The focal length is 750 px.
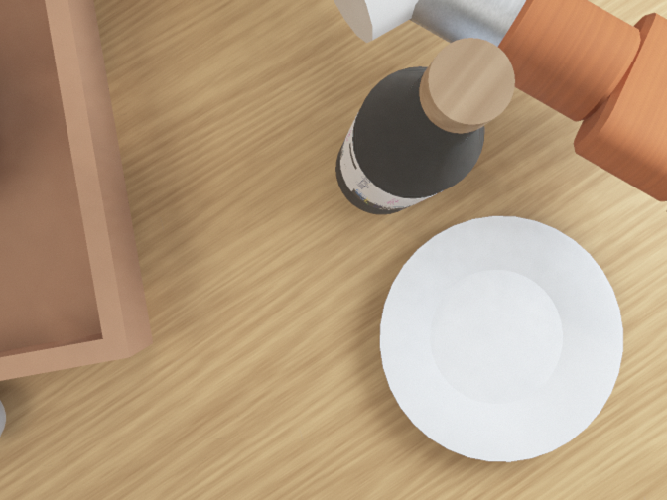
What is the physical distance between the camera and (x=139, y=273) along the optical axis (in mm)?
473

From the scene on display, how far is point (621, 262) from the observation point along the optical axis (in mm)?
500

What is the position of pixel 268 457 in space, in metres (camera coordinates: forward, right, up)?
(0.481, -0.042, -0.134)

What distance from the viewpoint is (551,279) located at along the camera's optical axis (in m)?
0.49

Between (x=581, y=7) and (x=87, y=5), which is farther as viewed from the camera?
(x=87, y=5)

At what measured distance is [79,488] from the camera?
472mm

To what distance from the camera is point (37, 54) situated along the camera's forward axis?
473 mm

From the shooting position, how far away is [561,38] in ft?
1.25

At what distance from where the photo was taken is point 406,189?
35.0 cm

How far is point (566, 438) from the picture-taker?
1.569ft

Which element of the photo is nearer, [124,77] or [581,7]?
[581,7]

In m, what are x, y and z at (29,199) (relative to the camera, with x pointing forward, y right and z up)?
(0.471, -0.194, 0.032)

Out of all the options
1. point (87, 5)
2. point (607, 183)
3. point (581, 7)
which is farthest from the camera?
point (607, 183)

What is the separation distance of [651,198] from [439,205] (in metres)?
0.14

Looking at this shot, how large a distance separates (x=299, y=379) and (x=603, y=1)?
31.9cm

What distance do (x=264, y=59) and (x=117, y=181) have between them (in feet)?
0.41

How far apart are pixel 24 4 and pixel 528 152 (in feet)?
1.11
